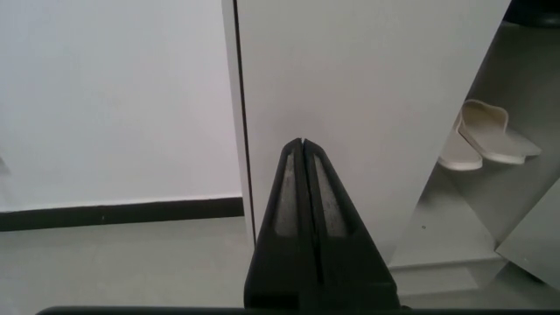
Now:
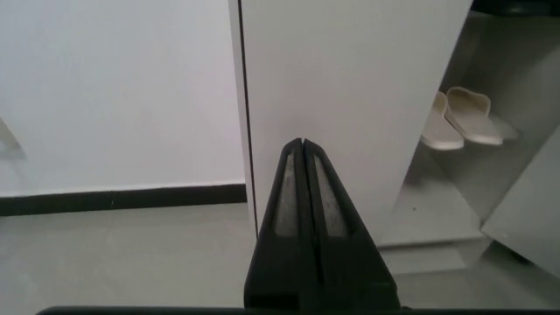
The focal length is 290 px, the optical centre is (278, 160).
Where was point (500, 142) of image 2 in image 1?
[521, 161]
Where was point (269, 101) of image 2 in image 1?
[271, 123]
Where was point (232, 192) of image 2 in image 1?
[228, 206]
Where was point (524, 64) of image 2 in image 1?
[547, 75]
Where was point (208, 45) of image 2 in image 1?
[203, 54]
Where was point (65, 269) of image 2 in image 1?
[50, 291]
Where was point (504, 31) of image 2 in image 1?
[523, 40]
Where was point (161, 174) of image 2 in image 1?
[154, 188]
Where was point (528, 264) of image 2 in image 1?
[543, 285]
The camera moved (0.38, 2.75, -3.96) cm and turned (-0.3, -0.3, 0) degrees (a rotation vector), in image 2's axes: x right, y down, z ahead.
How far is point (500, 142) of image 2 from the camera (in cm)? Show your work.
Same point in image 1: (521, 161)
Lens distortion: small
Without the rotation = (521, 161) rotated by (0.3, 0.3, 0) degrees = (524, 159)
Shift in x = 524 − 500 = 24 px
Pixels from centre = 524 − 278 = 246 px
Depth = (focal length × move right − pixels from centre × move ahead) / shift = (290 × 0.38 − 246 × (-3.96)) / 24 = (110.2 − (-974.16)) / 24 = 1084.36 / 24 = 45.2 cm
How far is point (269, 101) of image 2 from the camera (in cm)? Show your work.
Same point in image 1: (271, 123)
Lens distortion: small
Without the rotation = (271, 123) rotated by (0.3, 0.3, 0) degrees = (273, 121)
Shift in y = 121 − 101 = 20 px
Pixels from centre = 121 − 160 = -39 px
Depth = (focal length × move down − pixels from centre × move ahead) / shift = (290 × 2.75 − (-39) × (-3.96)) / 20 = (797.5 − 154.44) / 20 = 643.06 / 20 = 32.2 cm
